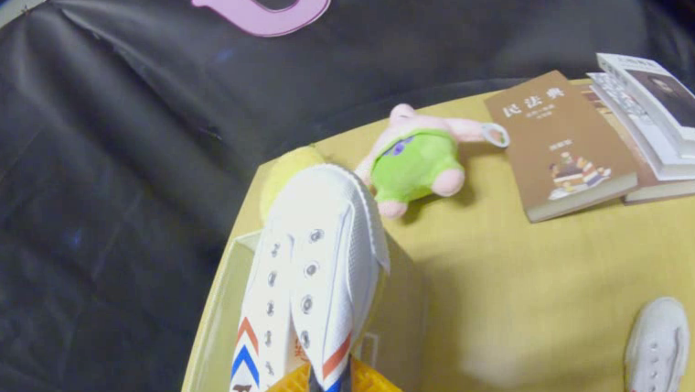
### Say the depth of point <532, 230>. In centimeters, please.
Roughly 32.5 cm.

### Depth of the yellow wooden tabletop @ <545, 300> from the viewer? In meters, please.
It's 0.262 m away.

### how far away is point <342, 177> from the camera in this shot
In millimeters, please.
About 159 mm.

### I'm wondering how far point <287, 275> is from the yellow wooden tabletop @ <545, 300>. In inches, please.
About 11.4 in apart.

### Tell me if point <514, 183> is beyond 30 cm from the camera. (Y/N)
Y

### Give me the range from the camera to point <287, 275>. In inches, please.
Somewhere near 5.5 in.

